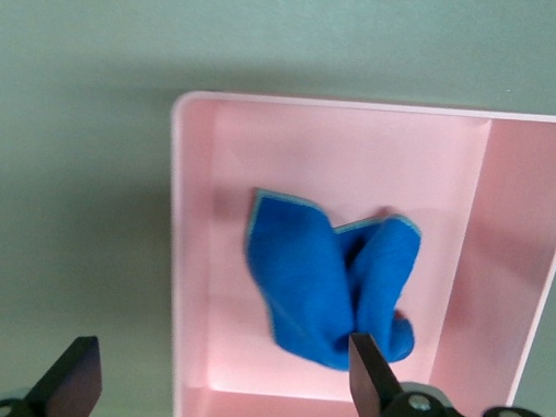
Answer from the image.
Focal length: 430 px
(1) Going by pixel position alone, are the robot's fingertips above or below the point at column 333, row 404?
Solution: above
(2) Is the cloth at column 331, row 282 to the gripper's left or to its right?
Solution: right
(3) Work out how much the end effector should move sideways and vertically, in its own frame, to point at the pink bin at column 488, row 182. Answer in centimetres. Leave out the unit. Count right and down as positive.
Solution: (+20.4, -4.2)
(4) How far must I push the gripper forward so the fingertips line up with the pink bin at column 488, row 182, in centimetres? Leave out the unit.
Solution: 18.4
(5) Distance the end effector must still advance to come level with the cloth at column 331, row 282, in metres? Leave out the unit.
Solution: 0.160
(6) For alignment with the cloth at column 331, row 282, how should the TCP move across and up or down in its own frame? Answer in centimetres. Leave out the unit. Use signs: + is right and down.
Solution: (+7.1, +3.3)
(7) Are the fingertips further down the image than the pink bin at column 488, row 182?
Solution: yes
